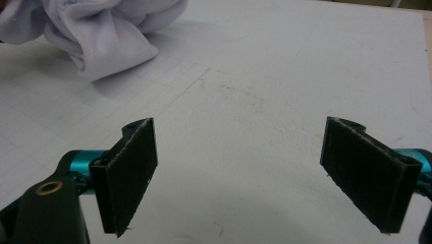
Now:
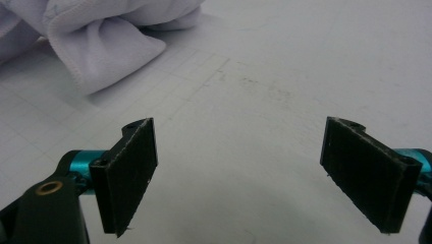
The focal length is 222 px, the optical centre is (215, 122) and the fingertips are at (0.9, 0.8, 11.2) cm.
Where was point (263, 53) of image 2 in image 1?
[241, 62]
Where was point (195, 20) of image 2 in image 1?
[180, 33]
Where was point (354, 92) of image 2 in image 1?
[322, 97]
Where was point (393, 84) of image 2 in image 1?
[358, 90]
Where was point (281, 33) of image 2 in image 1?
[259, 44]
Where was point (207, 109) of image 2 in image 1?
[186, 114]
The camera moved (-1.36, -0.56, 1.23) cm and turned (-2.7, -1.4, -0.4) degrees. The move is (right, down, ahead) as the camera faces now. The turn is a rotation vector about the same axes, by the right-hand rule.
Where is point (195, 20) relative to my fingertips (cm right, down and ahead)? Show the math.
In image 1: (180, 33)
Lens distortion: small
Corrected for the turn = (180, 33) rotated by (2.7, 1.4, 0.4) degrees = (186, 21)
Disparity in x = 186 - 195 = -9 px, too small to triangulate
Depth: about 27.8 cm
Right of the camera = (x - centre x) * depth / focal length = (195 - 215) * 27.8 / 222 = -2.5 cm
Down from the camera = (y - centre y) * depth / focal length = (20 - 122) * 27.8 / 222 = -12.8 cm
From the fingertips = (right, down, depth) - fingertips = (-2.5, -12.8, 27.8) - (0.9, 0.8, 11.2) = (-3.4, -13.6, 16.6) cm
Between the fingers? no
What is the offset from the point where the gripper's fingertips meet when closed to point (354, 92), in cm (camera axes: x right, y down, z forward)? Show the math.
In image 1: (322, 97)
Lens distortion: small
Corrected for the turn = (322, 97) rotated by (2.7, 1.4, 0.4) degrees = (330, 87)
Disparity in x = 330 - 354 = -24 px
Pixels from centre = 330 - 215 = 115 px
Depth = (focal length * move right - pixels from centre * move ahead) / disparity = (222 * (-1.36) - 115 * 1.23) / (-24) = (-301.92 - 141.45) / (-24) = -443.37 / (-24) = 18.5 cm
Right of the camera: about 11.7 cm
Down from the camera: about -2.6 cm
From the fingertips = (right, down, depth) - fingertips = (11.7, -2.6, 18.5) - (0.9, 0.8, 11.2) = (10.8, -3.4, 7.3) cm
Between the fingers? no
